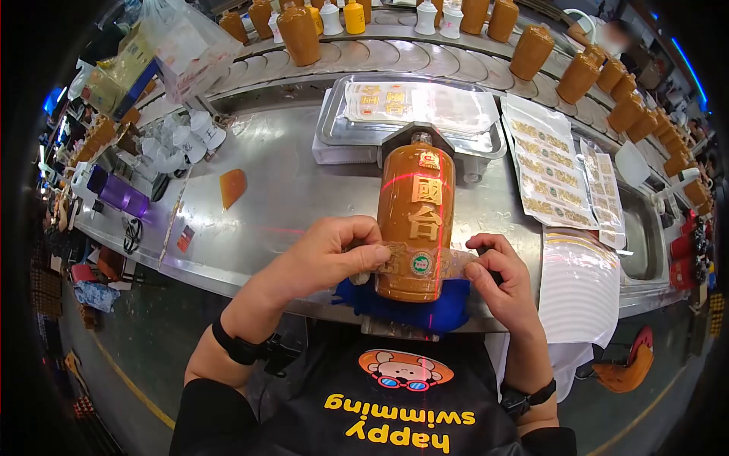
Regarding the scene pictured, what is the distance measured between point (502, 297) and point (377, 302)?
153mm

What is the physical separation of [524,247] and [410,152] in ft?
0.82

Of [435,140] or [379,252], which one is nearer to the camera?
[379,252]

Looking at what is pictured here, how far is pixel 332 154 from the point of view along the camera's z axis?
1.196ft

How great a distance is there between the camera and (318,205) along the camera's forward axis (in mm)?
369

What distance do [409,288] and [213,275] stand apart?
33.9cm

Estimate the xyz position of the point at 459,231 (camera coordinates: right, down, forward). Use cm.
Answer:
(12.8, -1.2, 34.5)

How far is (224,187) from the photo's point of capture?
1.255 ft

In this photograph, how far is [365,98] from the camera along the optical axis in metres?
0.36

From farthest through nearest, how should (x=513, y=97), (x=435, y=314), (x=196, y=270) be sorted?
(x=513, y=97), (x=196, y=270), (x=435, y=314)

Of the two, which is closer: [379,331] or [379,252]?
[379,252]

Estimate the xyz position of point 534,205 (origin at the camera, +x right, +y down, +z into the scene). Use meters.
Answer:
(0.272, -0.058, 0.332)

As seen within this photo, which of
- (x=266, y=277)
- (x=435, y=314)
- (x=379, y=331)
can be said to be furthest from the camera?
(x=379, y=331)

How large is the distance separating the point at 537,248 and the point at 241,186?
0.55 meters

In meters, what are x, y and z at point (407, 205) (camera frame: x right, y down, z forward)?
(0.030, -0.032, 0.221)

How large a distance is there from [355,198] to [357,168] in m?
0.06

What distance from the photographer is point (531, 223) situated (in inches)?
13.50

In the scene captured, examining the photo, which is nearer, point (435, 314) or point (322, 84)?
point (435, 314)

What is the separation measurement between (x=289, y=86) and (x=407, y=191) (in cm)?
42.2

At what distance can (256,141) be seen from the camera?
0.41 meters

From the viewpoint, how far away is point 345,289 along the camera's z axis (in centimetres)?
31.0

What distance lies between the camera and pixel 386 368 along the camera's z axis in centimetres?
25.7

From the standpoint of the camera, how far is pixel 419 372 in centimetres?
25.2
